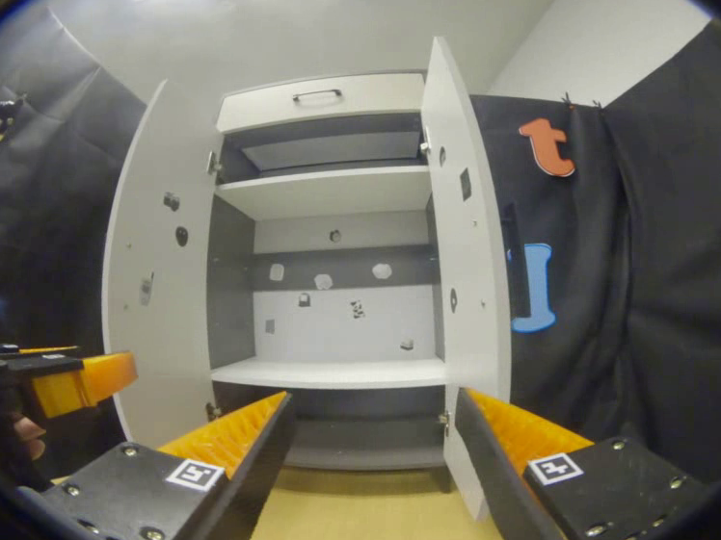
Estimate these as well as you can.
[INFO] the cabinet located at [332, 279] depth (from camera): 0.834 m
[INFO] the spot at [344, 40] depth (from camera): 1.382 m
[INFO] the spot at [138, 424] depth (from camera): 0.303 m
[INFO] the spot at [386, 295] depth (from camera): 0.820 m
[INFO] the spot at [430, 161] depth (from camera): 0.543 m
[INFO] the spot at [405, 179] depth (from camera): 0.607 m
